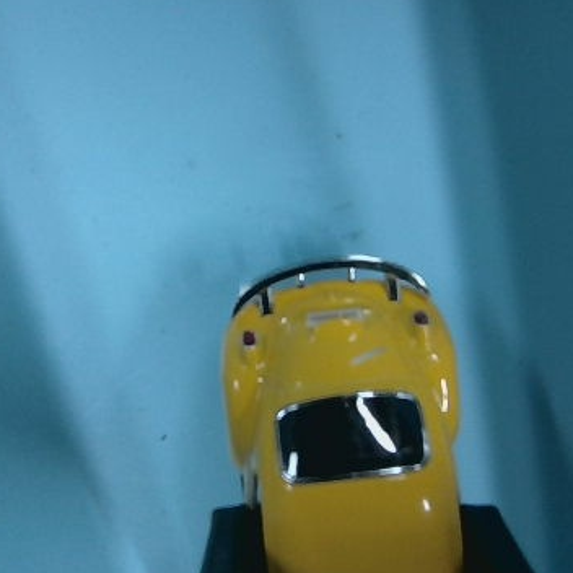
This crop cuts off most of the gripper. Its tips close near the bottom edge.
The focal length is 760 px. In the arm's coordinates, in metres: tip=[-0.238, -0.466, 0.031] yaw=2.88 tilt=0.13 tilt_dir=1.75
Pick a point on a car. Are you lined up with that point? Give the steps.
Car: pixel (344, 489)
Spot straight below the gripper: (353, 551)
Offset right in the image: about -0.004 m
Offset up in the image: about 0.026 m
Image right, in the arm's axes = (cos(yaw), sin(yaw)) = (cos(2.88), sin(2.88)) = (-0.966, 0.259)
Image up, in the arm's axes = (-sin(yaw), cos(yaw)) = (-0.259, -0.966)
Move = offset right * image right + offset up * image up = -0.004 * (-0.966, 0.259) + 0.026 * (-0.259, -0.966) = (-0.003, -0.026) m
Goal = tip + move = (-0.238, -0.466) + (-0.003, -0.026) = (-0.241, -0.492) m
Length of the move = sqrt((-0.003)^2 + (-0.026)^2) = 0.026 m
Lined up (within 0.02 m)? 0.026 >= 0.02, so no
